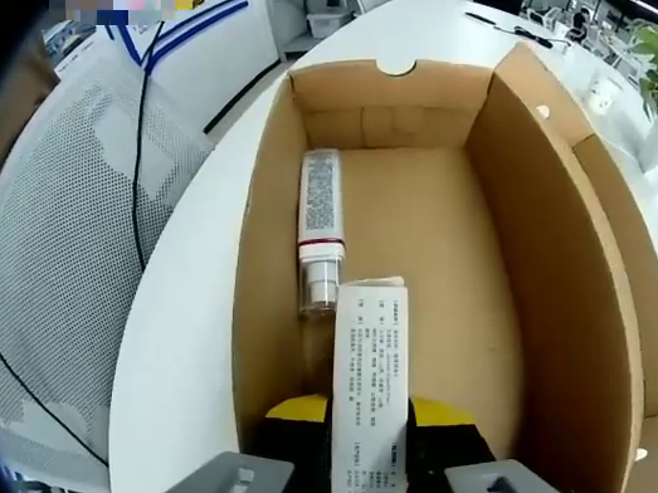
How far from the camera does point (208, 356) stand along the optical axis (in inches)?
6.53

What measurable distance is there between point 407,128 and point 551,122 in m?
0.148

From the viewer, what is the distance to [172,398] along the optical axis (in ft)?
0.507

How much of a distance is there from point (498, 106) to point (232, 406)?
0.926 feet

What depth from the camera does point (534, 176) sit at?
0.122 m

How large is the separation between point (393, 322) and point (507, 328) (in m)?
0.107

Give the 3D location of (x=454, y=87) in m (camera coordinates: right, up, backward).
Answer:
(0.087, 0.123, -0.157)

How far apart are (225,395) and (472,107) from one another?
0.925 feet

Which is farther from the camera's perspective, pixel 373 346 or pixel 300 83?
pixel 300 83

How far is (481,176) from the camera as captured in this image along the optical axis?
188mm

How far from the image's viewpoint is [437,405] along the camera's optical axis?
0.260 ft

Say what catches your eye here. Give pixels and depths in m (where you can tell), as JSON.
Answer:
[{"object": "white printed carton", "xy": [370, 440], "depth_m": 0.071}, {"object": "clear cap", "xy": [321, 287]}, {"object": "mesh chair", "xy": [67, 265]}, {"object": "open cardboard shoe box", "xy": [557, 265], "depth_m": 0.105}]

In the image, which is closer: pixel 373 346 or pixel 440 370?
pixel 373 346

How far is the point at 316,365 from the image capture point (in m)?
0.149

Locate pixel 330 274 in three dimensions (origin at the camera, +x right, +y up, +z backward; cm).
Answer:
(0.1, -1.6, -15.2)

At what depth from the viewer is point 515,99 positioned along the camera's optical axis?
0.125m

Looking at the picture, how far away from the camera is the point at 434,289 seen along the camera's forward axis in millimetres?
160

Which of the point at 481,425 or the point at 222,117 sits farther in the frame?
the point at 222,117
